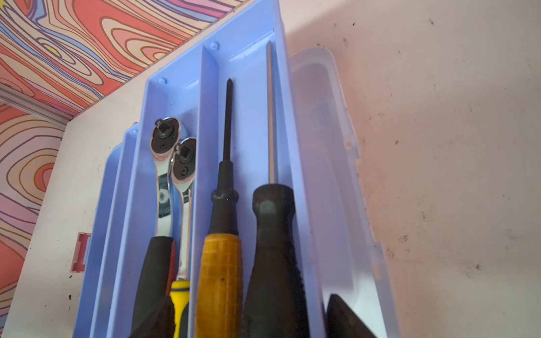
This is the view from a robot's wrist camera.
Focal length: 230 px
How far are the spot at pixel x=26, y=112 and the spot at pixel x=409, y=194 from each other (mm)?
981 mm
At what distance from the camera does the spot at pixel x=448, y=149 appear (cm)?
18.9 cm
